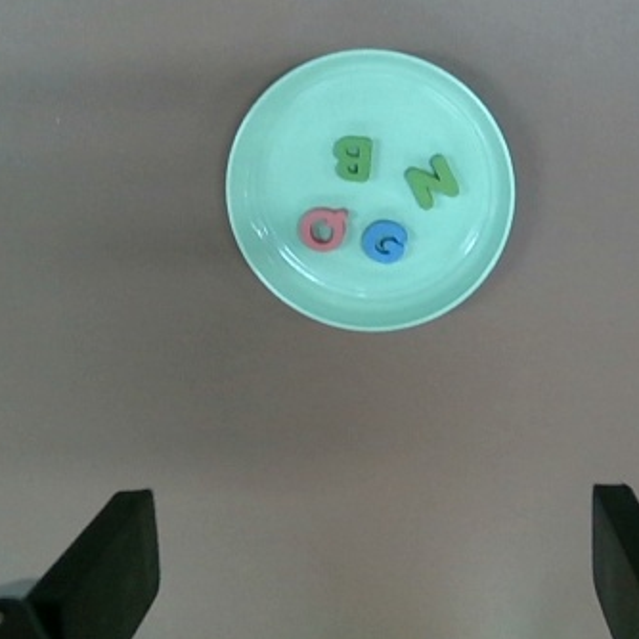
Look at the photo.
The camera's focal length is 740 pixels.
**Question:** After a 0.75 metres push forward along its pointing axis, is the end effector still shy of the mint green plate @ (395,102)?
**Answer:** Nope

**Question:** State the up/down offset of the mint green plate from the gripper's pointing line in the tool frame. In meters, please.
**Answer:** 0.107 metres up

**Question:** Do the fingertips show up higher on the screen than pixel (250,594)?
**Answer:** Yep

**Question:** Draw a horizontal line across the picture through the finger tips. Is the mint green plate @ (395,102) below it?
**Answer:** Nope

